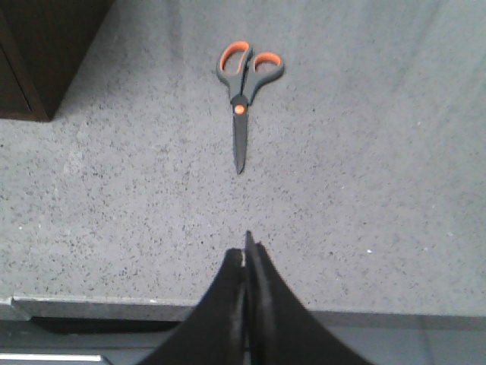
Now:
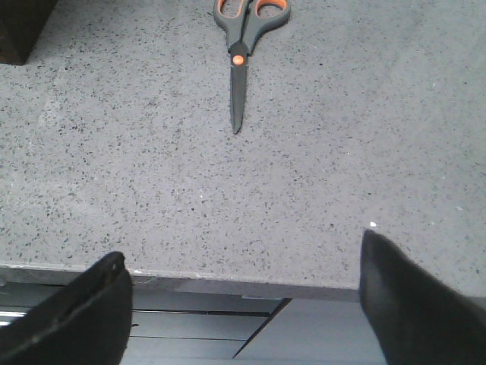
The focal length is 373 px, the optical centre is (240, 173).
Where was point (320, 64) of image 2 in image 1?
[313, 110]
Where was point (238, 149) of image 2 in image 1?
[241, 187]
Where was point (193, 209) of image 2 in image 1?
[202, 242]
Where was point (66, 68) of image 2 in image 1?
[87, 123]
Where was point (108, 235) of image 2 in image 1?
[125, 268]
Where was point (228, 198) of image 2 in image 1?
[234, 231]
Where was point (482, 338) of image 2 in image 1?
on the gripper
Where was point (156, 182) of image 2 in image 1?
[169, 219]
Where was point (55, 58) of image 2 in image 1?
[77, 115]
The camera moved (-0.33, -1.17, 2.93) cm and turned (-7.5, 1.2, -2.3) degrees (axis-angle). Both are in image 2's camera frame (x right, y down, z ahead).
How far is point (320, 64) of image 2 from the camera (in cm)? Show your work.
Match in image 1: (313, 110)
Lens distortion: small
With the camera's turn undone = (313, 110) rotated by (7.5, -1.2, 2.3) degrees = (311, 62)
Parallax in x = 311 − 320 = -9 px, too small to triangulate
Estimated depth ≈ 36.8 cm
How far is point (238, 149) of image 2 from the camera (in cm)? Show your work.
Match in image 1: (241, 187)
Lens distortion: small
With the camera's turn undone = (241, 187) rotated by (7.5, -1.2, 2.3) degrees = (234, 138)
Parallax in y = 138 − 149 = -11 px
Pixels from centre = 138 − 173 = -35 px
Depth = (focal length × move down − pixels from centre × move ahead) / parallax = (373 × (-1.17) − (-35) × 2.93) / (-11) = (-436.41 − (-102.55)) / (-11) = -333.86 / (-11) = 30.4 cm
